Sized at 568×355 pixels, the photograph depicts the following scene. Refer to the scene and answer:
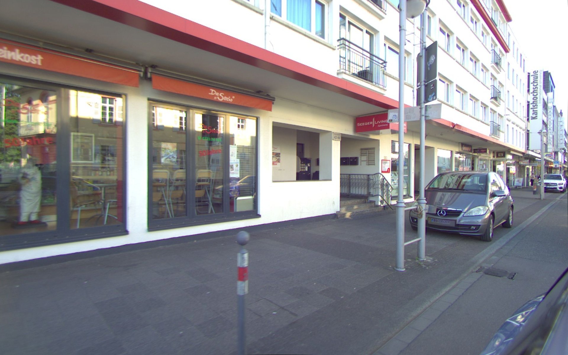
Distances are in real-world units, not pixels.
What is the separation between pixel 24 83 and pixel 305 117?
604cm

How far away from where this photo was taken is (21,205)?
18.0ft

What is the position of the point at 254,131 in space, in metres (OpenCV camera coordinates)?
(-0.64, -1.05, 7.42)

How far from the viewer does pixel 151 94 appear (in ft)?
17.9

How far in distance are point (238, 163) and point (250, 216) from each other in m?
1.24

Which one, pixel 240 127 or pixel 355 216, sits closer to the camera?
pixel 240 127

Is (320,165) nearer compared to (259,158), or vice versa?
(259,158)

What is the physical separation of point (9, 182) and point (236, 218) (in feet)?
15.9

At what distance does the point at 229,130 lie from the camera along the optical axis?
7024 millimetres

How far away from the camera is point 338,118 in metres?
9.47

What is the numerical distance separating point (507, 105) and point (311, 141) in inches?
983

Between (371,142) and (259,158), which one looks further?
(371,142)

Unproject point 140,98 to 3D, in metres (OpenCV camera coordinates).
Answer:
(-2.53, -1.32, 5.32)

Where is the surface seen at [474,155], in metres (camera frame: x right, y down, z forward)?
(13.57, -1.26, 20.50)

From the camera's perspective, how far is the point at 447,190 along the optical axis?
7299 millimetres

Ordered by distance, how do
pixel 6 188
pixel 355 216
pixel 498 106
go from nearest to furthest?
pixel 6 188 → pixel 355 216 → pixel 498 106

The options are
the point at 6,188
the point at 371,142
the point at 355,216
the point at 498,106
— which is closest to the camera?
the point at 6,188

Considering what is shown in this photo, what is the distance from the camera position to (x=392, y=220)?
350 inches

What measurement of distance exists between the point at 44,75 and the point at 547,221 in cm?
1331

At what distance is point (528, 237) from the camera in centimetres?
694

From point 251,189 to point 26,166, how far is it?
443cm

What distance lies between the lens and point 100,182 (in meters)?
6.77

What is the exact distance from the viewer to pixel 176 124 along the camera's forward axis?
1080 cm
